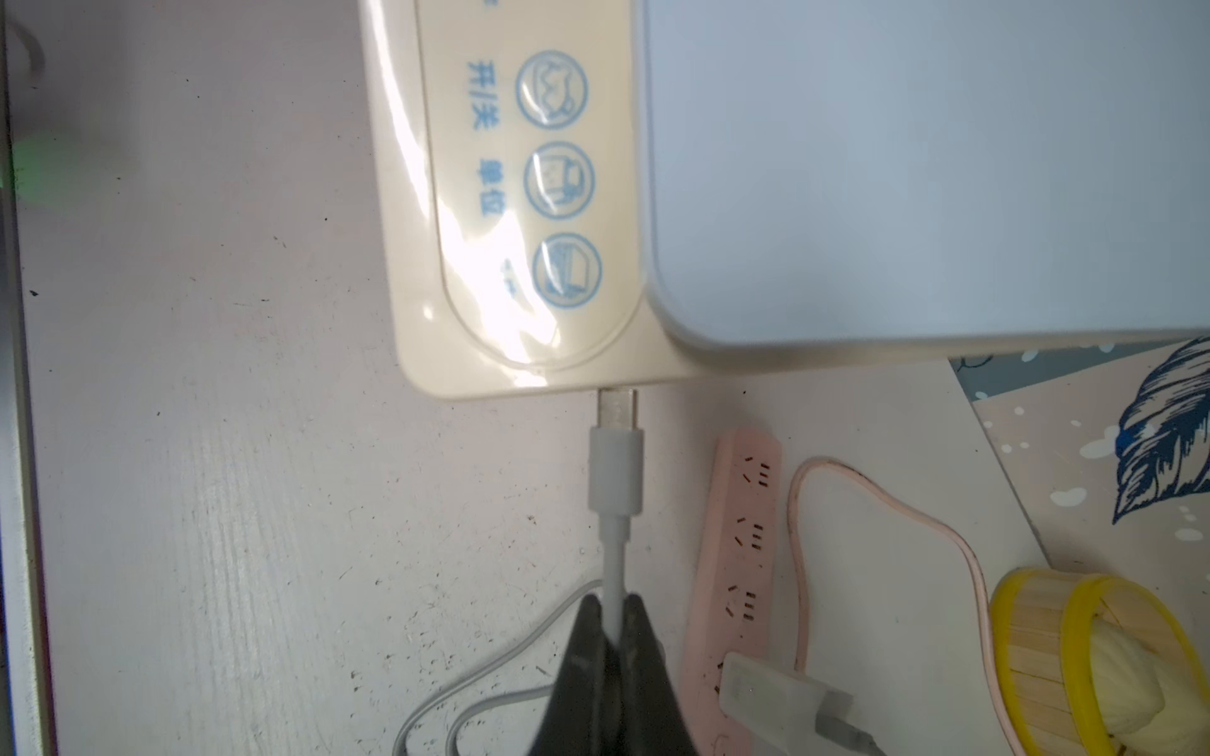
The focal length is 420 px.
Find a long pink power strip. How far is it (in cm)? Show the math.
Pixel: (733, 586)
Opposite edges: (694, 587), (770, 599)
Span in pixels = √((770 − 694)² + (599 − 587)²) = 77 px
Physical span ≈ 5.1 cm
Distance from the camera = focal length × physical span ÷ span in pixels = 420 × 5.1 ÷ 77 = 27.8 cm
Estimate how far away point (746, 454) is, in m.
0.316
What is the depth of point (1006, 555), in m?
0.413
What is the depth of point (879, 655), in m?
0.336
